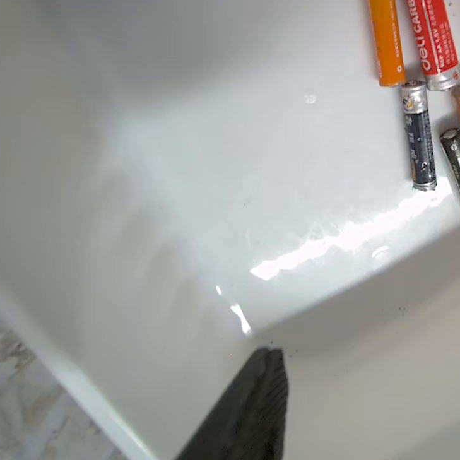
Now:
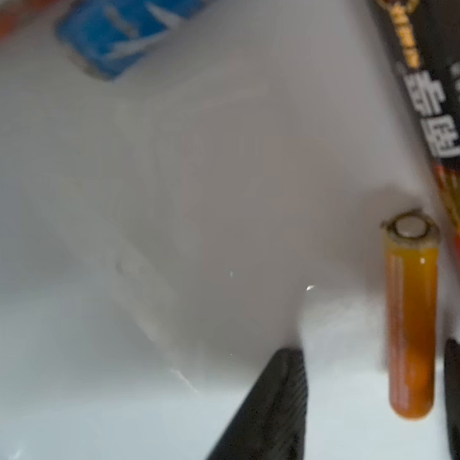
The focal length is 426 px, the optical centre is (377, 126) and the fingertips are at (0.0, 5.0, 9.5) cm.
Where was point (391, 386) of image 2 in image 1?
[369, 63]
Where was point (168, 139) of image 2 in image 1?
out of view
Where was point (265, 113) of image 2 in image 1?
out of view
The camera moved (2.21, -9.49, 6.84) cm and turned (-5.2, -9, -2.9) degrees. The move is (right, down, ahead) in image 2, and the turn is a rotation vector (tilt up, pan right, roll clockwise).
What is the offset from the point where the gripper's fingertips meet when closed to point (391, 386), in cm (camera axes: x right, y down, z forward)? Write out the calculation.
Match in image 1: (369, 63)
Lens distortion: small
Without the rotation = (369, 63) rotated by (5.2, 9, 2.9) degrees = (441, 23)
Parallax in y = 23 - 386 = -363 px
Pixels from centre = 23 - 126 = -103 px
Depth = (focal length * move down - pixels from centre * move ahead) / parallax = (426 * (-9.49) - (-103) * 6.84) / (-363) = (-4042.74 - (-704.52)) / (-363) = -3338.22 / (-363) = 9.2 cm
Right of the camera: about 0.3 cm
Down from the camera: about 5.2 cm
From the fingertips = (right, down, depth) - fingertips = (0.3, 5.2, 9.2) - (0.0, 5.0, 9.5) = (0.3, 0.2, -0.3) cm
Between the fingers? yes
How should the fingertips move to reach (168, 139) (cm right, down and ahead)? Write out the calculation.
Match in image 1: out of view, so can't triangulate
Depth: about 7.6 cm
Right of the camera = (x - centre x) * depth / focal length = (168 - 377) * 7.6 / 426 = -3.7 cm
Down from the camera = (y - centre y) * depth / focal length = (139 - 126) * 7.6 / 426 = 0.2 cm
From the fingertips = (right, down, depth) - fingertips = (-3.7, 0.2, 7.6) - (0.0, 5.0, 9.5) = (-3.7, -4.8, -1.9) cm
Between the fingers? no
